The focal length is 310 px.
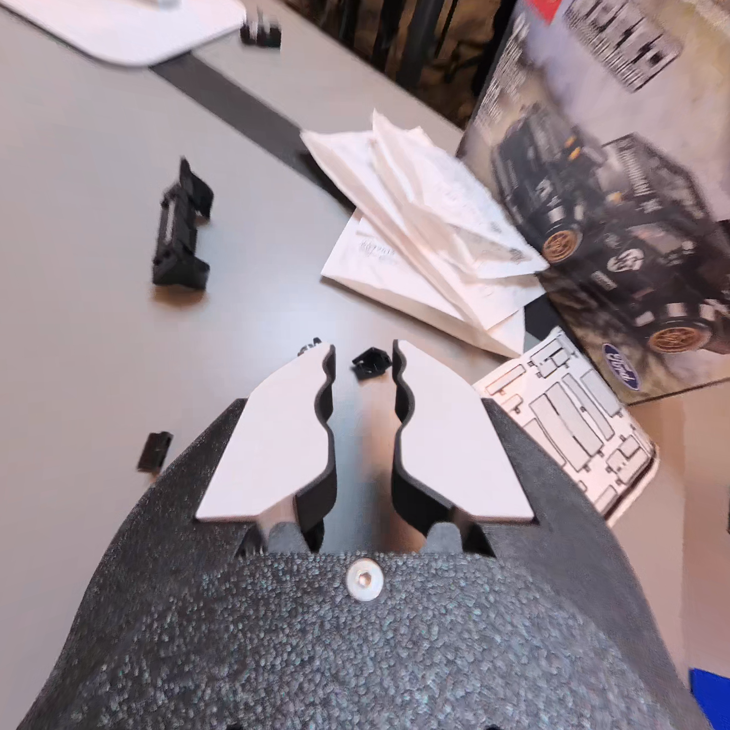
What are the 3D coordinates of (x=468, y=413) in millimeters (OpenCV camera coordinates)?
(30, 14, 89)

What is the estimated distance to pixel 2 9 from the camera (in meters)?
0.216

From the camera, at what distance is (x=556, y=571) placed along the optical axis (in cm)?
5.4

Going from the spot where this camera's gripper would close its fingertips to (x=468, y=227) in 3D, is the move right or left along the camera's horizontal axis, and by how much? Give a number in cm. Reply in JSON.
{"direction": "right", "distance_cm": 6.7}

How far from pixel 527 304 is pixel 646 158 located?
9.9 cm

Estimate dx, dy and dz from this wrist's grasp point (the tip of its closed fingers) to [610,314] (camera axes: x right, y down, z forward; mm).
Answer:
(166, -26, 62)

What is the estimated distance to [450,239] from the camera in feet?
0.639

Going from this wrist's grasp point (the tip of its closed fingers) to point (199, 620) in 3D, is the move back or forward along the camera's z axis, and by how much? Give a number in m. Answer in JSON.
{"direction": "back", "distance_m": 0.099}

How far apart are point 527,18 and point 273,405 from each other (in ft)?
0.949

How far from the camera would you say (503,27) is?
146.2 centimetres

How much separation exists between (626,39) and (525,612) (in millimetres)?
258

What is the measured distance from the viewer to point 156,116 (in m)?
0.215

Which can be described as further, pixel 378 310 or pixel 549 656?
pixel 378 310

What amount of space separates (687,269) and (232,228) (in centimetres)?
26.0

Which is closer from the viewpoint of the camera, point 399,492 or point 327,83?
point 399,492

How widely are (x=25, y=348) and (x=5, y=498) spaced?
0.064 metres

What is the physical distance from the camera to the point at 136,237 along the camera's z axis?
0.175 metres

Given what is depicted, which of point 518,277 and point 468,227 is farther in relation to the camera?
point 518,277

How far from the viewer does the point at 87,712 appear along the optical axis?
0.123 ft

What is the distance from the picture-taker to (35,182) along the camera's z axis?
17.1cm

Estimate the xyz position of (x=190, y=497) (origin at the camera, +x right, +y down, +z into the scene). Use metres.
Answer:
(-0.038, 0.029, 0.066)

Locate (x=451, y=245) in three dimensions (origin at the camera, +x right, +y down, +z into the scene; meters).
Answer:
(0.055, -0.076, 0.196)

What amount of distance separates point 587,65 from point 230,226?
22.9 centimetres

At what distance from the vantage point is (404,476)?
0.071m

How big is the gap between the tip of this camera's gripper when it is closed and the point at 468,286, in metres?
0.092

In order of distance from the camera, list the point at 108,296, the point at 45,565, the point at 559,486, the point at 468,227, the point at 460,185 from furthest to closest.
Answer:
the point at 460,185
the point at 468,227
the point at 108,296
the point at 45,565
the point at 559,486

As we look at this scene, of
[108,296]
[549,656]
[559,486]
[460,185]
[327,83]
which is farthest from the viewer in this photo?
[327,83]
